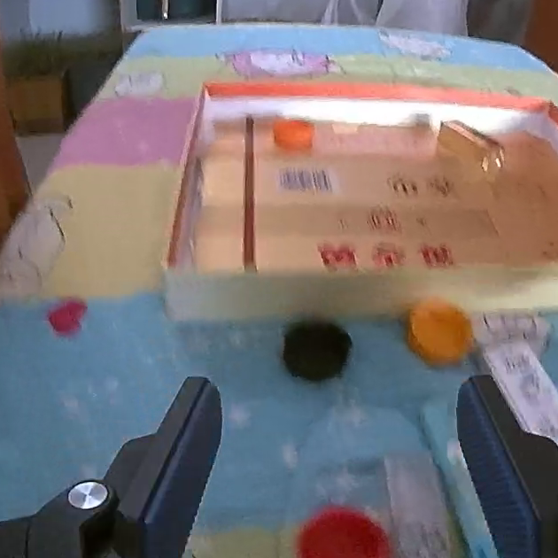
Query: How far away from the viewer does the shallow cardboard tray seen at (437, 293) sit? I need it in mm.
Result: 256 millimeters
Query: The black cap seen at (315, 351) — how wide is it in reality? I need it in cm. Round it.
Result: 3 centimeters
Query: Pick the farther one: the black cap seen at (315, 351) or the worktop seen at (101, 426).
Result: the black cap
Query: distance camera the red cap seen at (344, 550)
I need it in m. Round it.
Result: 0.16 meters
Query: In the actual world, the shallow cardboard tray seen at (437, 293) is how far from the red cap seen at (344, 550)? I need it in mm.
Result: 131 millimeters
